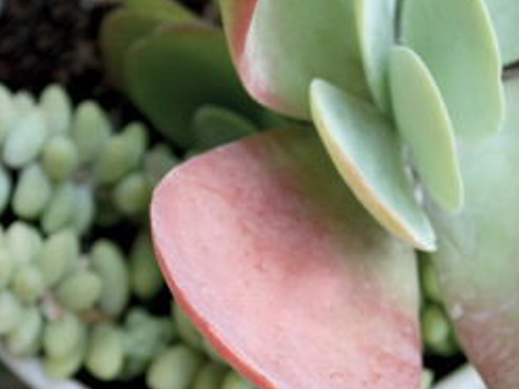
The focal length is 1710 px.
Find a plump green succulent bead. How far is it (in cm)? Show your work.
Pixel: (110, 276)
Edge pixels: (104, 238), (118, 314)
Size in pixels = √((118 - 104)² + (314 - 238)²) = 77 px
Real size ≈ 1.8 cm
Depth = focal length · real size / size in pixels = 1710 · 1.8 / 77 = 40.0 cm
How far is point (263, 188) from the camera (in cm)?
36.1
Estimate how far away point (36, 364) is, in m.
0.41
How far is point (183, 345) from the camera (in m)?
0.40
